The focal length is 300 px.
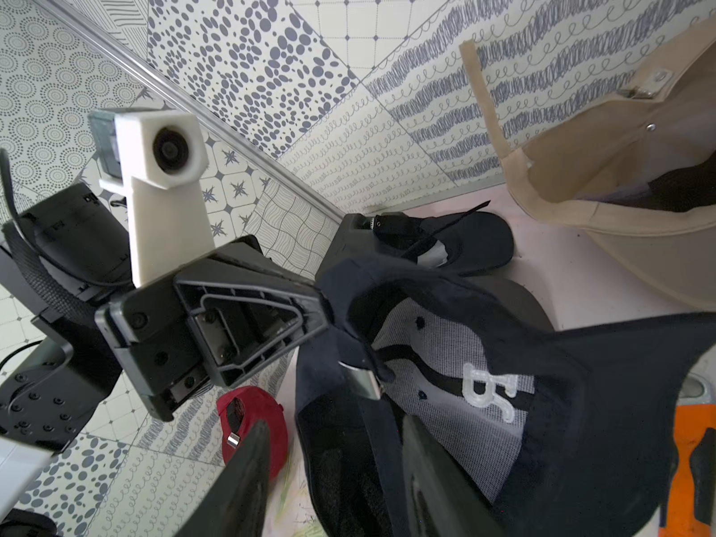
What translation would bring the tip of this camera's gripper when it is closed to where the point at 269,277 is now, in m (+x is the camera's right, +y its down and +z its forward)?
(-0.034, -0.045, 0.044)

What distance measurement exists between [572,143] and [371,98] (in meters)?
0.296

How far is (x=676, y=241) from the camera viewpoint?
29.3 cm

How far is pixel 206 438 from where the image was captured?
2.283ft

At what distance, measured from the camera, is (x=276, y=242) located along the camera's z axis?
0.821 metres

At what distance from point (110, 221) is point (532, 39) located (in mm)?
462

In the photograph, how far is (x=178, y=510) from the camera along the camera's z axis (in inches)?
25.95

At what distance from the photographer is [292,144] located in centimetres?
70.5

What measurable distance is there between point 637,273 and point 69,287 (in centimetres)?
46.5

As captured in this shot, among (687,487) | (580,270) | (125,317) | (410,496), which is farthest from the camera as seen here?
(580,270)

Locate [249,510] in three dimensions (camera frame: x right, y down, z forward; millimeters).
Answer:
(-28, 58, 76)

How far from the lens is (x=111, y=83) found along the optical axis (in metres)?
0.600

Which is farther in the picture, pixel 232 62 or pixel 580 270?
pixel 232 62

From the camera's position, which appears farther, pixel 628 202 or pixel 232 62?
pixel 232 62

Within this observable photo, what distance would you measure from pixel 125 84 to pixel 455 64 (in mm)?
690

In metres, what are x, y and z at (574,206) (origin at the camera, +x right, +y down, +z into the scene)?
(0.229, -0.063, 0.343)

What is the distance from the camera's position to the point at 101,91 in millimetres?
590

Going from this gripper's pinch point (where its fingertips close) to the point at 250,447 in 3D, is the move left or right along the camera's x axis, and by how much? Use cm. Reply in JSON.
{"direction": "left", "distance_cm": 2.2}

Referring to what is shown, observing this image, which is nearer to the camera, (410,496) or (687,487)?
(410,496)

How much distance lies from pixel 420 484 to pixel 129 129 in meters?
0.165

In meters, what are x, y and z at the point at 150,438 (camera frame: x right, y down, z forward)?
(-0.459, 0.349, 0.629)

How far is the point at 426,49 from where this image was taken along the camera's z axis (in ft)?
1.342

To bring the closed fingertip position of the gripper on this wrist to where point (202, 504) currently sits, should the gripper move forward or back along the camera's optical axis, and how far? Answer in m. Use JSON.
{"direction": "back", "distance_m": 0.032}

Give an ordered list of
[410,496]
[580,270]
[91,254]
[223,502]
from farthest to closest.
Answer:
1. [580,270]
2. [91,254]
3. [410,496]
4. [223,502]

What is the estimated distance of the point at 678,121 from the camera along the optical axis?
1.158ft

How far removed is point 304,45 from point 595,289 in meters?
0.505

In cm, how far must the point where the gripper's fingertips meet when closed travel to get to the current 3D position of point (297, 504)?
57.2
